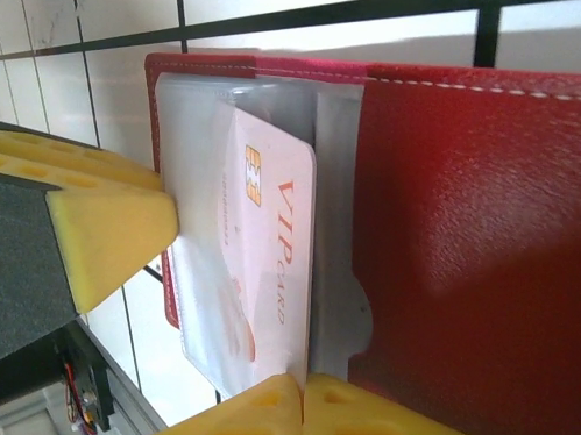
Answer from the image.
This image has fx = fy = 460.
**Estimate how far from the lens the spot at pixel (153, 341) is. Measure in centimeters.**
23.7 cm

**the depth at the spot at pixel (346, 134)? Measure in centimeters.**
9.3 cm

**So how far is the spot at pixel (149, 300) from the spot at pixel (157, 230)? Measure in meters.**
0.099 m

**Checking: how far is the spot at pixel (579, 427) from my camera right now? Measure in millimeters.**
70 mm

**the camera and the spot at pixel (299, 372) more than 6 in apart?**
Nope

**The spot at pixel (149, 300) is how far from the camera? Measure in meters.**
0.227 m

